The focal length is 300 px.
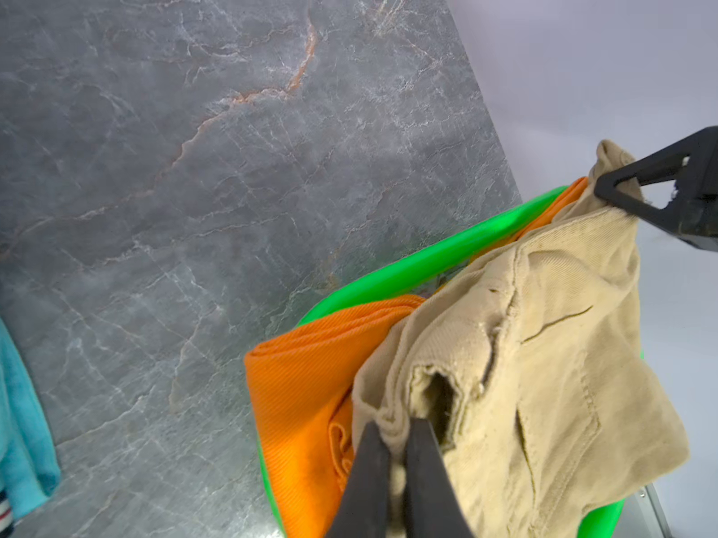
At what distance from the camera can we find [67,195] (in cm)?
18.6

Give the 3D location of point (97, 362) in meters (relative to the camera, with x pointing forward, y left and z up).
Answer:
(0.183, 0.144, -0.049)

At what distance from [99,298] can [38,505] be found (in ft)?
0.306

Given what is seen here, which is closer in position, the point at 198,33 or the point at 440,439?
the point at 440,439

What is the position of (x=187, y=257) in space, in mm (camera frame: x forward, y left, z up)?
(209, 111, 7)

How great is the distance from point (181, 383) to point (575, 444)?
11.51 inches

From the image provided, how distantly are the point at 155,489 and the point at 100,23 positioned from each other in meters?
0.268

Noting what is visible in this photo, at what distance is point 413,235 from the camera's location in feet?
0.981

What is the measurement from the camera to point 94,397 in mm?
182

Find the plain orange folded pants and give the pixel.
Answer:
(309, 387)

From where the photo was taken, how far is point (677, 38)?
0.259 metres

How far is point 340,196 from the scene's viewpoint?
0.266 m

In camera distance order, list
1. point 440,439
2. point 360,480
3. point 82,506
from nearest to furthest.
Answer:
point 360,480
point 440,439
point 82,506

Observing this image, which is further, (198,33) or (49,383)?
(198,33)

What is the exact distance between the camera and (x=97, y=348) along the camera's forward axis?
0.604ft

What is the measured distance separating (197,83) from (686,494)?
81.7 centimetres

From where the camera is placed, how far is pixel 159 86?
21.3 centimetres

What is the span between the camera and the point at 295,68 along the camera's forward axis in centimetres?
26.0
